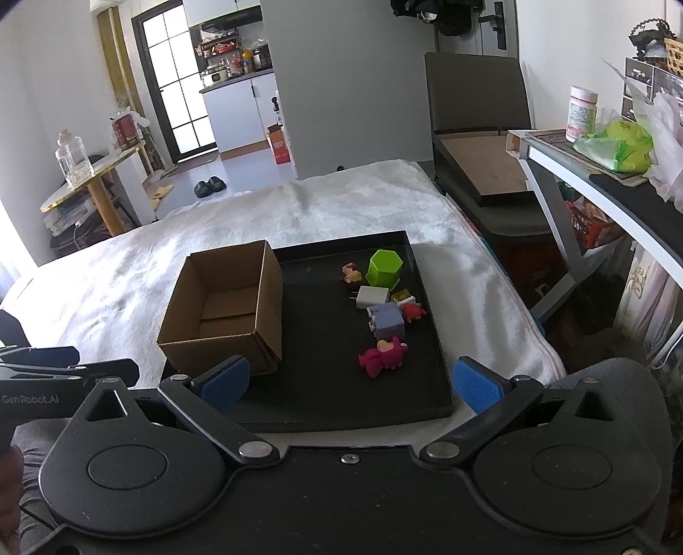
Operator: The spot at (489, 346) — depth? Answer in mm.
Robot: Close to 370mm.
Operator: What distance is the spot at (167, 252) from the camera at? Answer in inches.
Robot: 27.7in, roughly.
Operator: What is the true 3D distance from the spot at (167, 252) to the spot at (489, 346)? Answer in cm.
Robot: Estimated: 72.8cm.
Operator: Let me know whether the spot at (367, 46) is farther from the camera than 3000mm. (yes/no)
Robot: no
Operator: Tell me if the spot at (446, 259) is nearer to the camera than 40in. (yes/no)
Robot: yes
